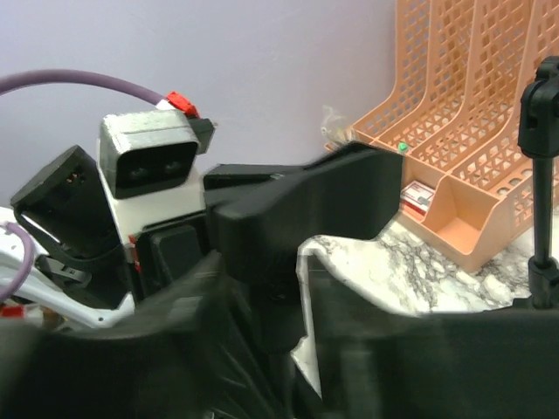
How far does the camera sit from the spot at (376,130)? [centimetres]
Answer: 67 centimetres from the camera.
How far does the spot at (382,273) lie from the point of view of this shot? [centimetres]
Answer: 51 centimetres, roughly.
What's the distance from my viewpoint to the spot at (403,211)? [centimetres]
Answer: Somewhere near 52 centimetres.
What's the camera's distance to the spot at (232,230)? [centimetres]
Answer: Roughly 10 centimetres.
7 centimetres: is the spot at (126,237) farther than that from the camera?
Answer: Yes.
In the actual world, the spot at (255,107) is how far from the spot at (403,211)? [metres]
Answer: It's about 0.34 metres.
